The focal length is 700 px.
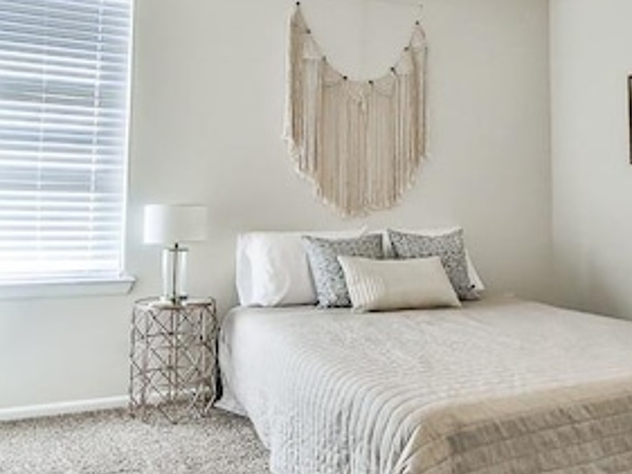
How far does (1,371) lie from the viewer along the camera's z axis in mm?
3686

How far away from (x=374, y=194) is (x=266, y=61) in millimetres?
1027

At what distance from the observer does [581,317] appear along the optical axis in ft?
10.6

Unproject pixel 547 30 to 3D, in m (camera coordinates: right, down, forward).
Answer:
(1.66, -1.48, 4.72)

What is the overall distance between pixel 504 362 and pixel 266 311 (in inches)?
59.4

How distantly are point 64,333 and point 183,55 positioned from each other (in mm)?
1554

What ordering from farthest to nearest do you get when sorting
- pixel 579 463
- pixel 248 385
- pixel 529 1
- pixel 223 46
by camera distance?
1. pixel 529 1
2. pixel 223 46
3. pixel 248 385
4. pixel 579 463

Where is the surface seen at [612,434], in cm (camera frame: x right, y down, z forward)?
(85, 56, 200)

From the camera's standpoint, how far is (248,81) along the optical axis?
13.2 ft

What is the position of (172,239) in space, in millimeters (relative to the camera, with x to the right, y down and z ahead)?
(-668, -6, 3482)

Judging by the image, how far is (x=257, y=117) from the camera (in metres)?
4.04

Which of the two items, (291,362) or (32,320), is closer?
(291,362)

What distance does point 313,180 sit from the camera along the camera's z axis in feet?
13.6

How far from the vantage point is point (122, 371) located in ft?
12.7

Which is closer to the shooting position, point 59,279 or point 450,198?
point 59,279

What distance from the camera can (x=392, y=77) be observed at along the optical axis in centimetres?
430

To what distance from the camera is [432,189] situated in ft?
14.6

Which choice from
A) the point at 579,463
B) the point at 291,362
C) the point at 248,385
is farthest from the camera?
the point at 248,385

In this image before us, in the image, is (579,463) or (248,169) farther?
(248,169)

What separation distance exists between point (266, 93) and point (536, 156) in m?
1.95

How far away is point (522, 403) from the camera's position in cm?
197

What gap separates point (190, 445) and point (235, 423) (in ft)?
1.14

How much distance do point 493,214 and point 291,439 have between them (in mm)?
2565
